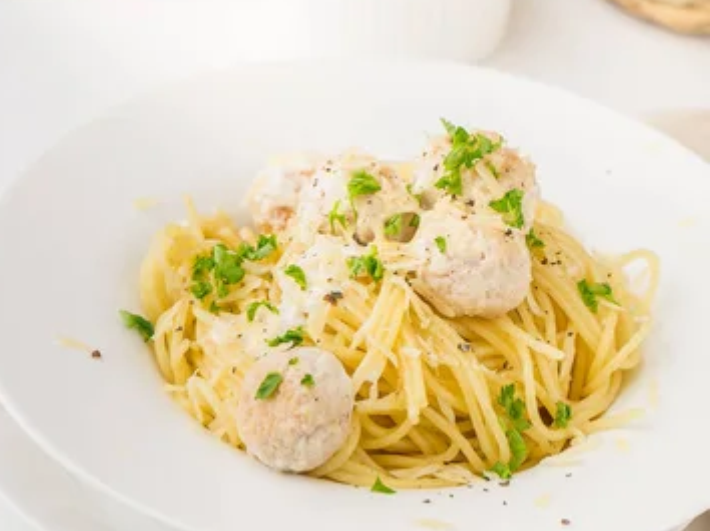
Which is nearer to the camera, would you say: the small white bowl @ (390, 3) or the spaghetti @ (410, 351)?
spaghetti

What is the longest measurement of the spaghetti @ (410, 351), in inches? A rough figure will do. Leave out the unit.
6

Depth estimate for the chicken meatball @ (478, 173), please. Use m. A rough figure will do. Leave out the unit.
0.91

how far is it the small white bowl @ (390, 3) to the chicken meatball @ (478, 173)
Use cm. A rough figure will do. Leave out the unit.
21

